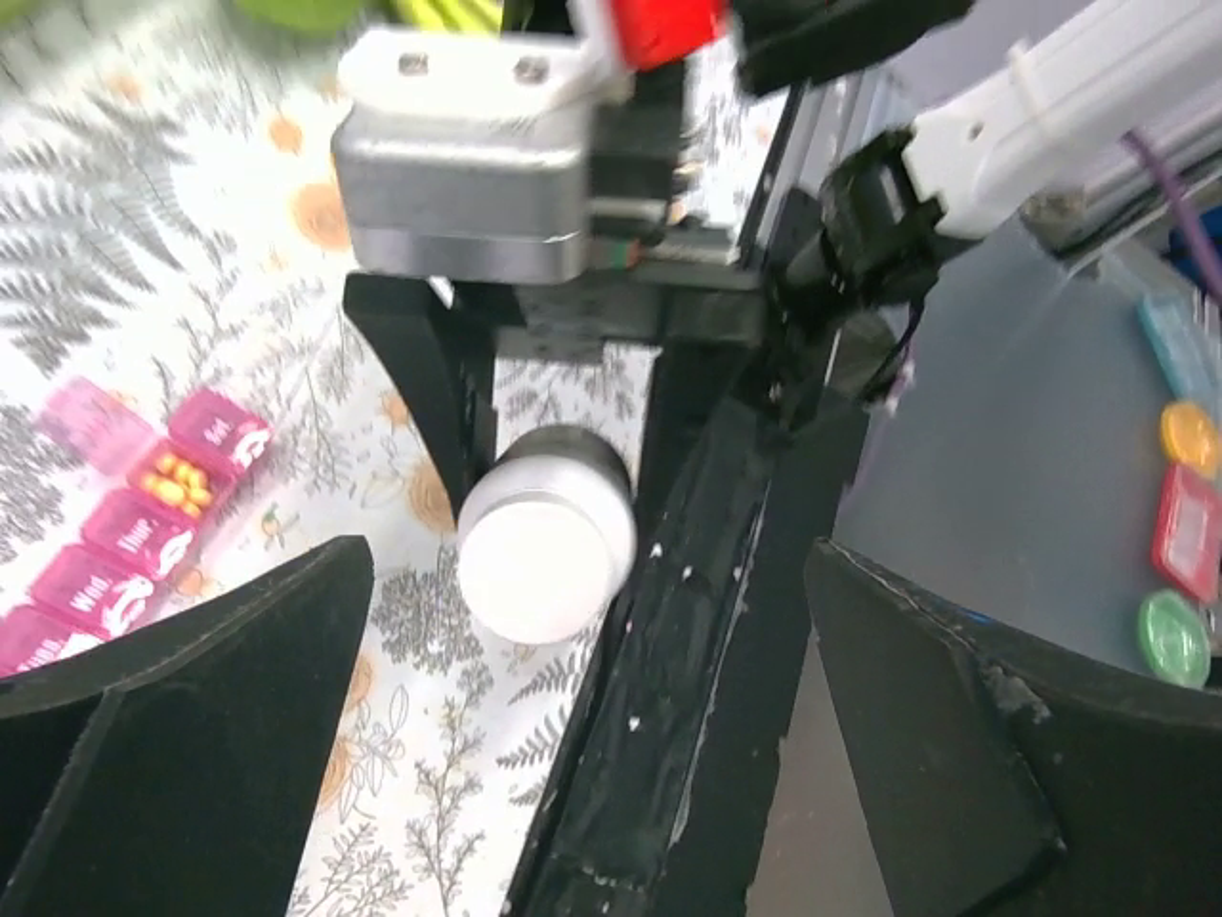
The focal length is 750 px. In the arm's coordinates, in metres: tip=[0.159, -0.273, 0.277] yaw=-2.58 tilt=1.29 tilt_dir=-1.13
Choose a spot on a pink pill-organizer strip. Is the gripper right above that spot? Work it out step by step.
Pink pill-organizer strip: pixel (100, 591)
Going straight down, the gripper lands at: (519, 599)
Gap right in the picture ~ -0.124 m
Gap up in the picture ~ 0.026 m
Picture right, in the arm's axes = (cos(yaw), sin(yaw)) = (cos(-2.58), sin(-2.58)) = (-0.846, -0.533)
Picture up, in the arm's axes = (-sin(yaw), cos(yaw)) = (0.533, -0.846)
Move = gap right * picture right + gap up * picture up = -0.124 * (-0.846, -0.533) + 0.026 * (0.533, -0.846) = (0.119, 0.044) m
New position = tip + move = (0.159, -0.273) + (0.119, 0.044) = (0.278, -0.229) m
Length of the move = sqrt(0.119**2 + 0.044**2) = 0.127 m
Lined up (within 0.02 m)? 0.127 >= 0.02, so no
